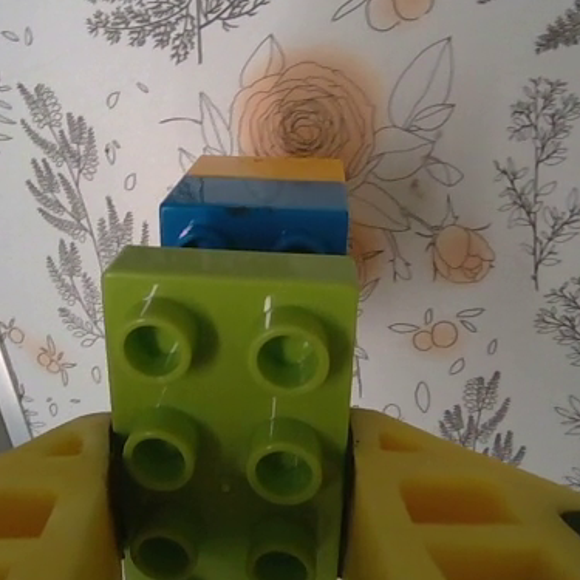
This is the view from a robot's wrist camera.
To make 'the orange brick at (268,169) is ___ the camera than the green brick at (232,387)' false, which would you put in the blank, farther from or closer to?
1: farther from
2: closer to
2: closer to
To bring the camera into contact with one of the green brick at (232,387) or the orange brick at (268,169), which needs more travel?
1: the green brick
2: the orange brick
2: the orange brick
